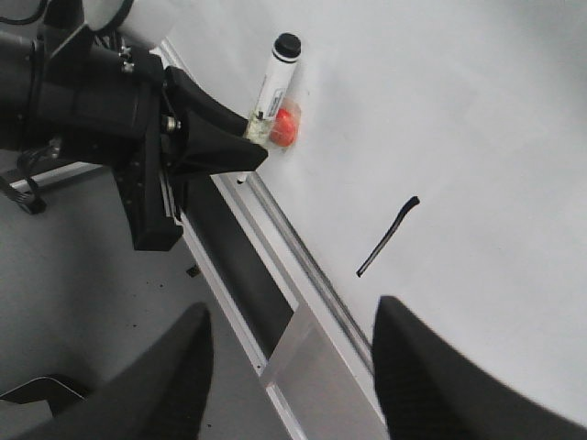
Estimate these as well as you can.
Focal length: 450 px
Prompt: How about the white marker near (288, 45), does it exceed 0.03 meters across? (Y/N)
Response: N

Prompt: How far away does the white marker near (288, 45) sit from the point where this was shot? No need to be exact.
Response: 9 inches

